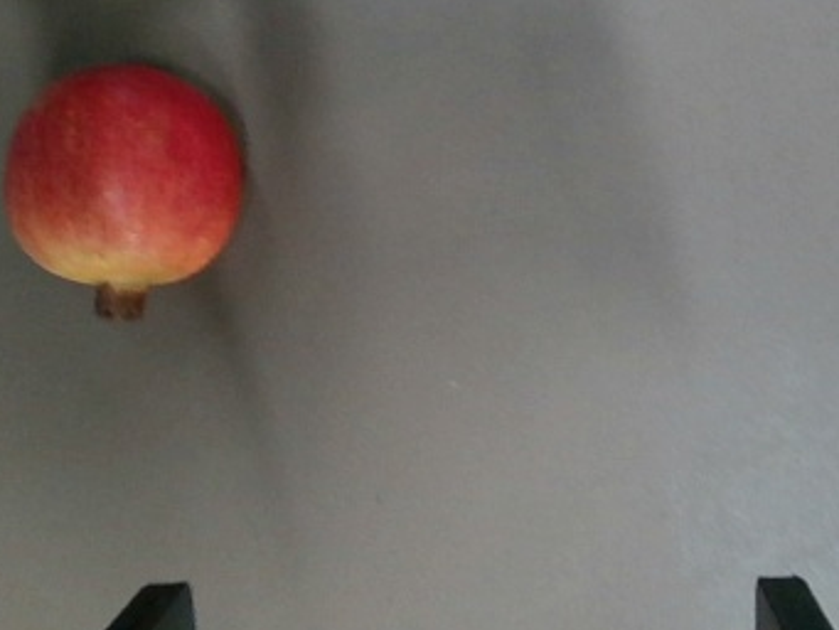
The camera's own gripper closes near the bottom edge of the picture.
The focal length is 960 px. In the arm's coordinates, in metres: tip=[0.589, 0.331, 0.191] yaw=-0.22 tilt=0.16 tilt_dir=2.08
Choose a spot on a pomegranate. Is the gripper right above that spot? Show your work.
Pomegranate: at (126, 161)
Going straight down, the gripper lands at: (562, 421)
Error right in the image: about -0.132 m
Error up in the image: about 0.094 m
Image right, in the arm's axes = (cos(yaw), sin(yaw)) = (cos(-0.22), sin(-0.22)) = (0.976, -0.218)
Image up, in the arm's axes = (-sin(yaw), cos(yaw)) = (0.218, 0.976)
Move = error right * image right + error up * image up = -0.132 * (0.976, -0.218) + 0.094 * (0.218, 0.976) = (-0.108, 0.121) m
New position = tip + move = (0.589, 0.331) + (-0.108, 0.121) = (0.481, 0.452) m
Length of the move = sqrt((-0.108)^2 + 0.121^2) = 0.162 m
Lined up (within 0.02 m)? 0.162 >= 0.02, so no
